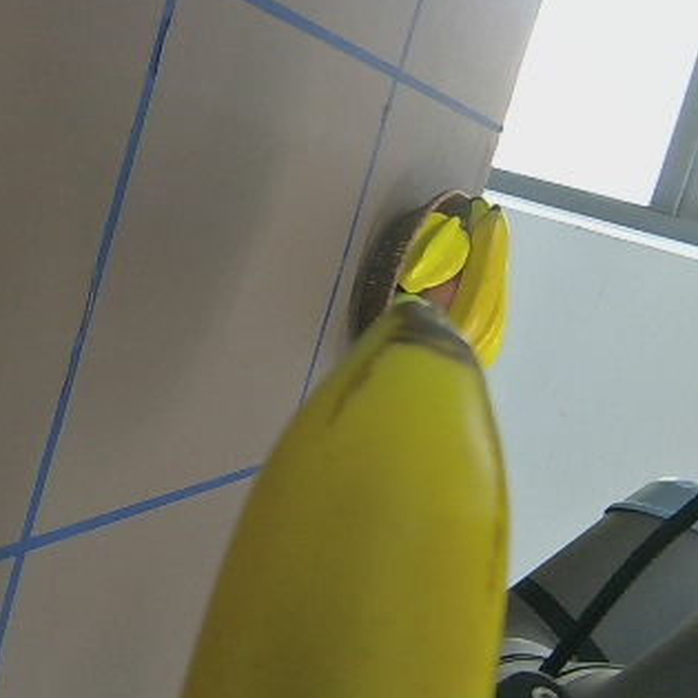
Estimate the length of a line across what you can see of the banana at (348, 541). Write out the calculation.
True size ≈ 3.5 cm
Edges: (237, 527), (503, 561)
Apparent size = √((503 - 237)² + (561 - 527)²) = 268 px
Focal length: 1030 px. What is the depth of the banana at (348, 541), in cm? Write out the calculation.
Depth = focal length × true size / apparent size = 1030 × 3.5 / 268 = 13.5 cm
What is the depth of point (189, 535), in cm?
90.0
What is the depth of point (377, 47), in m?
0.93
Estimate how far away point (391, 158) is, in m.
1.03
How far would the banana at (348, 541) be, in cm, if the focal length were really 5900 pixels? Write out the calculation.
Depth = focal length × true size / apparent size = 5900 × 3.5 / 268 = 77.1 cm
